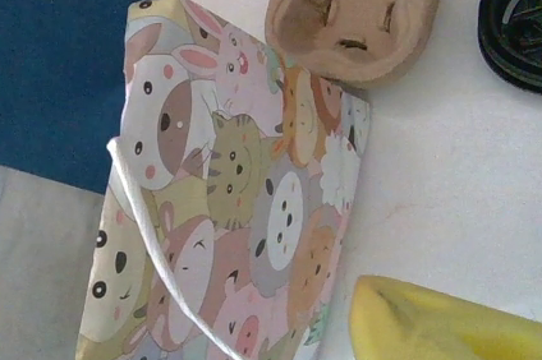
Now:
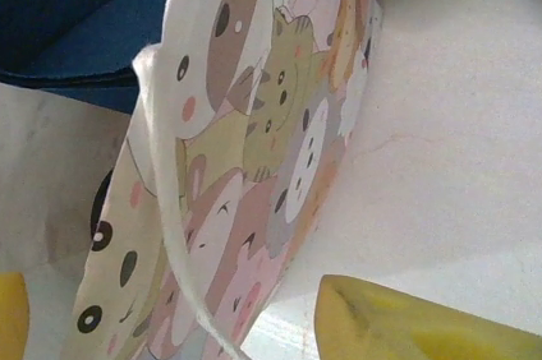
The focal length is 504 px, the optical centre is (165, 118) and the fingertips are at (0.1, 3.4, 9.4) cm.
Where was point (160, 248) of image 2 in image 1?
[145, 255]
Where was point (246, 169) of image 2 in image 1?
[214, 217]
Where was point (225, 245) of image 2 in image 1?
[209, 274]
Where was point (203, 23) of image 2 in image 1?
[149, 124]
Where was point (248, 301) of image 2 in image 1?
[246, 330]
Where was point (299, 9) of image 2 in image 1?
[236, 110]
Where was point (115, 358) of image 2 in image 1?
[122, 326]
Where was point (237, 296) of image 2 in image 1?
[232, 321]
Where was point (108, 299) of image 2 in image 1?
[109, 279]
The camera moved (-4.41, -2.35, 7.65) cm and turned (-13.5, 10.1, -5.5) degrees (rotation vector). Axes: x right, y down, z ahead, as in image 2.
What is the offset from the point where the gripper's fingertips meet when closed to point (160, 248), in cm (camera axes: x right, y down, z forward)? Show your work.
Match in image 1: (145, 255)
Lens distortion: small
Without the rotation = (145, 255) rotated by (13.5, -10.1, 5.5) degrees = (49, 128)
Shift in y = 128 - 248 = -120 px
Pixels from centre = 128 - 118 = 10 px
Depth = (focal length * move down - pixels from centre * move ahead) / shift = (504 * (-2.35) - 10 * 7.65) / (-120) = (-1184.4 - 76.5) / (-120) = -1260.9 / (-120) = 10.5 cm
Right of the camera = (x - centre x) * depth / focal length = (160 - 165) * 10.5 / 504 = -0.1 cm
Down from the camera = (y - centre y) * depth / focal length = (248 - 118) * 10.5 / 504 = 2.7 cm
From the fingertips = (right, down, depth) - fingertips = (-0.1, 2.7, 10.5) - (0.1, 3.4, 9.4) = (-0.2, -0.7, 1.1) cm
Is that point where the fingertips would close? maybe
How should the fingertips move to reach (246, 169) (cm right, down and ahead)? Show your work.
Match in image 1: (214, 217)
Lens distortion: small
Without the rotation = (214, 217) rotated by (13.5, -10.1, 5.5) degrees = (121, 97)
Shift in x = 121 - 246 = -125 px
Pixels from centre = 121 - 165 = -44 px
Depth = (focal length * move right - pixels from centre * move ahead) / shift = (504 * (-4.41) - (-44) * 7.65) / (-125) = (-2222.64 - (-336.6)) / (-125) = -1886.04 / (-125) = 15.1 cm
Right of the camera = (x - centre x) * depth / focal length = (246 - 165) * 15.1 / 504 = 2.4 cm
Down from the camera = (y - centre y) * depth / focal length = (169 - 118) * 15.1 / 504 = 1.5 cm
From the fingertips = (right, down, depth) - fingertips = (2.4, 1.5, 15.1) - (0.1, 3.4, 9.4) = (2.3, -1.9, 5.7) cm
Is that point where the fingertips would close? no
